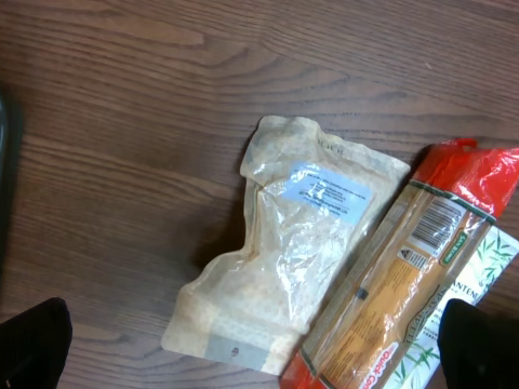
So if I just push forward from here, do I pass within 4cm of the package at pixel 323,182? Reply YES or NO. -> NO
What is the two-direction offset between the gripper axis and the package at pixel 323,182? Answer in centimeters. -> 6.1cm right, 4.2cm down
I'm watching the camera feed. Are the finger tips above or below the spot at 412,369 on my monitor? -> above
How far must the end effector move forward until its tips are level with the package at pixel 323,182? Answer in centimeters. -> 18.9cm
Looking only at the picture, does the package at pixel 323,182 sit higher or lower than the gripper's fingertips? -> higher
